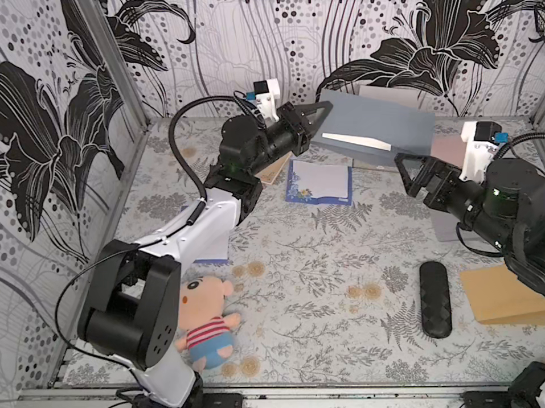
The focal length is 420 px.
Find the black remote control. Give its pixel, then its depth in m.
(433, 274), 0.907 m
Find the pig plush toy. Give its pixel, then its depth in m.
(207, 340), 0.781 m
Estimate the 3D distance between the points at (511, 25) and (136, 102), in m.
1.034
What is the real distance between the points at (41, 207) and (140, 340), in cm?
53.6
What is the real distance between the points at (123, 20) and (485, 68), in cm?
94.5
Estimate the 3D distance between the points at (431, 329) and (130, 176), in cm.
86.9
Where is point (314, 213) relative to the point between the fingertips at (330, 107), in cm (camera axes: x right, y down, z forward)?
-3.4, 23.3, 25.3
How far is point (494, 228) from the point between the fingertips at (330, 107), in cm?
36.7
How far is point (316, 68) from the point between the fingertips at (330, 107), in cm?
39.5
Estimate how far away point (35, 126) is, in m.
0.806
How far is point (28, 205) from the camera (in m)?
0.799
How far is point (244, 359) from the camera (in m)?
0.818
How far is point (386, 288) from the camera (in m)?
0.911
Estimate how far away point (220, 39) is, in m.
1.070
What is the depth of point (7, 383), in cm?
75.2
